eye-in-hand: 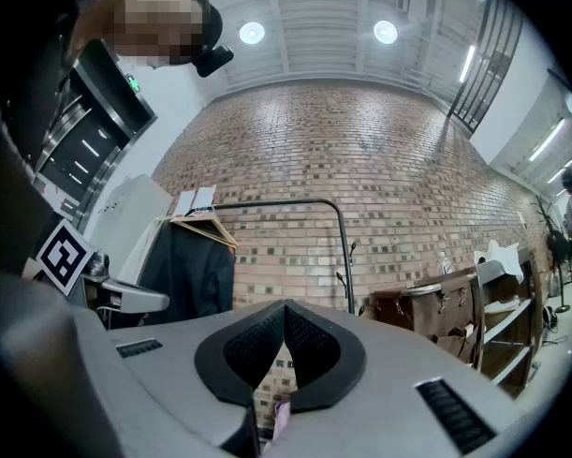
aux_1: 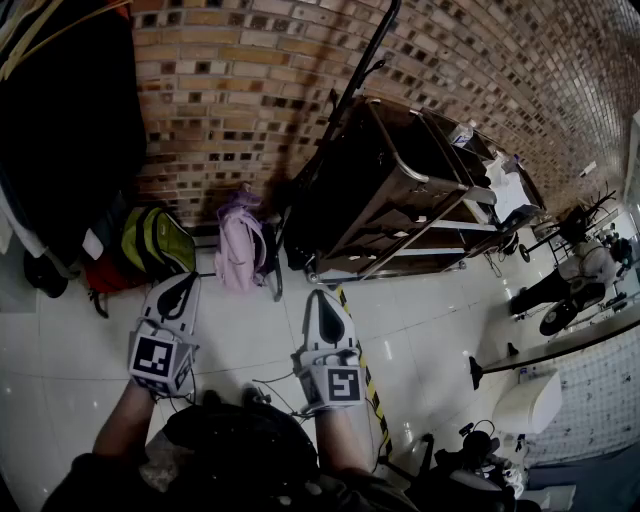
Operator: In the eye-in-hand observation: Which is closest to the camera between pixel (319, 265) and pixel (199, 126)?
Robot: pixel (319, 265)
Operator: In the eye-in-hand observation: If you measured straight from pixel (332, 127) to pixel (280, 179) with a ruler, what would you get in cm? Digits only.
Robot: 98.0
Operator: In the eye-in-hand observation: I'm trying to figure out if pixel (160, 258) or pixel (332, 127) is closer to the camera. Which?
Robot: pixel (160, 258)
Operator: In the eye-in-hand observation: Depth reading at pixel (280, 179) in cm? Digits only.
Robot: 114.3
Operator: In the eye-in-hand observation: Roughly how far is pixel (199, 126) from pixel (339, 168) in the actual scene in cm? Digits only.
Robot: 251.3
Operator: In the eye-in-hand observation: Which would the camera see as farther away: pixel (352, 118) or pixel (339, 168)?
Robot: pixel (352, 118)
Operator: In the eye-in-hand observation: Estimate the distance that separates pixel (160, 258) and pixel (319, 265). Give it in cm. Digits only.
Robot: 84.0
